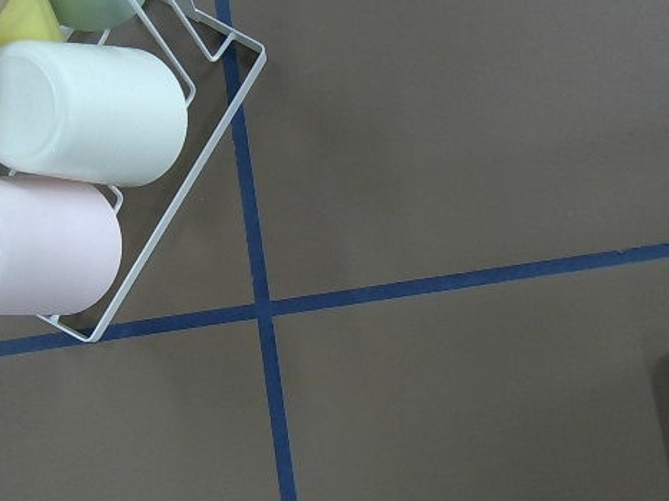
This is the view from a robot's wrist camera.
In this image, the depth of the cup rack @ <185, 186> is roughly 0.44 m.
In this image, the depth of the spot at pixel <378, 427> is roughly 0.42 m.
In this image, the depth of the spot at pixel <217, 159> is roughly 0.45 m.
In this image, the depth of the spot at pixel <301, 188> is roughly 0.44 m.
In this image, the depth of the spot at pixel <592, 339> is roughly 0.43 m.
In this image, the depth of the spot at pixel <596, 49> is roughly 0.46 m.
